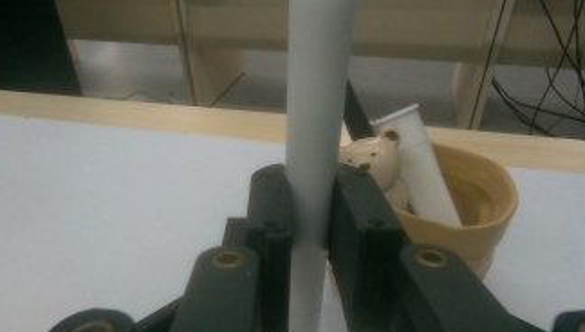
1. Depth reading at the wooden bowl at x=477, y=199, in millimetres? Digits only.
213
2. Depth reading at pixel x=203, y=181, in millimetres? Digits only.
326
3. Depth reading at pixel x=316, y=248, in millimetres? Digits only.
97
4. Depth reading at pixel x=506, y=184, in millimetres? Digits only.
193
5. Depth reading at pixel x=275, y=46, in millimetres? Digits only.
1606
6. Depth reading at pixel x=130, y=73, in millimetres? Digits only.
2389
